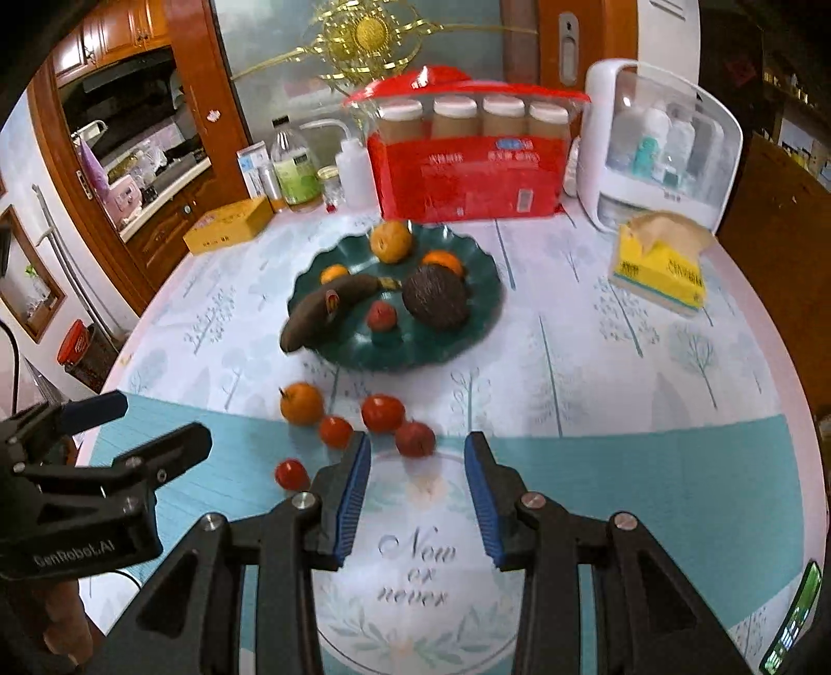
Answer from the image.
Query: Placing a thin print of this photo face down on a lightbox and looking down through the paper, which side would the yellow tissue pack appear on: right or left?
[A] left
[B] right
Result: A
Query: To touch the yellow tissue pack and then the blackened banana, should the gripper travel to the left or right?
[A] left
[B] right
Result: A
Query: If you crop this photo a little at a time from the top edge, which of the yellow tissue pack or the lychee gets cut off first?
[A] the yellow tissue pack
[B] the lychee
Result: A
